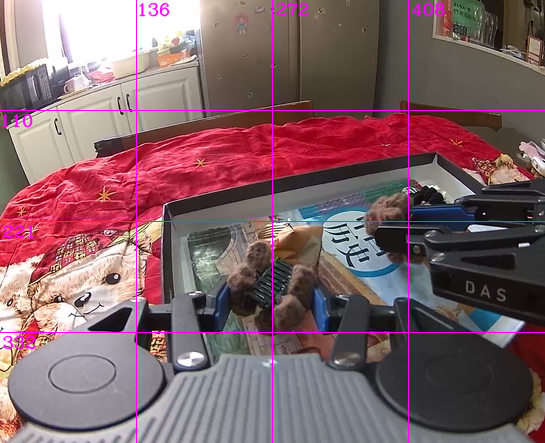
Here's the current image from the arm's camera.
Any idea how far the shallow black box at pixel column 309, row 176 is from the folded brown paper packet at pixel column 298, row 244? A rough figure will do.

Around 0.10 metres.

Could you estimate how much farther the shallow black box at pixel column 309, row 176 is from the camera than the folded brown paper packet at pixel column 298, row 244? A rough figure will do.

Around 0.07 metres.

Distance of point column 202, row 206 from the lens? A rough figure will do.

Around 0.23 metres.

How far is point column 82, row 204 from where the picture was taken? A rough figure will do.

Around 0.28 metres.

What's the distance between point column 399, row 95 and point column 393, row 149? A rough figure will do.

Around 1.13 metres.

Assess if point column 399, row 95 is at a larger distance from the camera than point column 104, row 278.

Yes.

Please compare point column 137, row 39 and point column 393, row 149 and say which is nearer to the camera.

Point column 393, row 149.

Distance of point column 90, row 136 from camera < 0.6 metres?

No.

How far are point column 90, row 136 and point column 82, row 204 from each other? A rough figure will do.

Around 1.42 metres.

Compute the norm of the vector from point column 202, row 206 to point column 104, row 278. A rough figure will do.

Around 0.11 metres.

